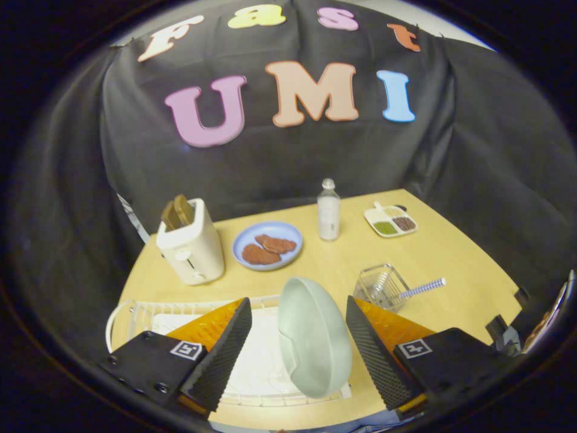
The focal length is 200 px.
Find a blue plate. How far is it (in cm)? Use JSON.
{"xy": [277, 229], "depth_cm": 63.9}
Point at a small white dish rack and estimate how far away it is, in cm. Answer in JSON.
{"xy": [162, 316], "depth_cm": 35.8}
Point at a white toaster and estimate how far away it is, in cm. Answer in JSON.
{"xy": [189, 244], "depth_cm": 37.3}
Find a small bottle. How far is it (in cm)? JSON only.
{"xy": [327, 200], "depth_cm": 51.3}
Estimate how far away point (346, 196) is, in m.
0.908
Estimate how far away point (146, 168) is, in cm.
56.9
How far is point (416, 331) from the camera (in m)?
0.080
